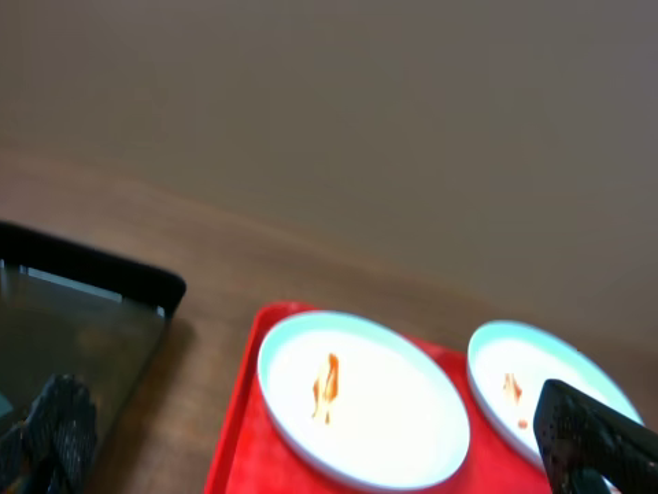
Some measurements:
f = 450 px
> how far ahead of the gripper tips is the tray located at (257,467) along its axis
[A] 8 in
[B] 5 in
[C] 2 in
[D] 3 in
[B] 5 in
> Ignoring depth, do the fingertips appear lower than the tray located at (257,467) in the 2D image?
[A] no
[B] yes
[A] no
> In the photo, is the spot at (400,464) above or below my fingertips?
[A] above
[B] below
[B] below
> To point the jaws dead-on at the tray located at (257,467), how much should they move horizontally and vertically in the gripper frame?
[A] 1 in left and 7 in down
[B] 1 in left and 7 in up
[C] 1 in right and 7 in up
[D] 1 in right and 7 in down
[A] 1 in left and 7 in down
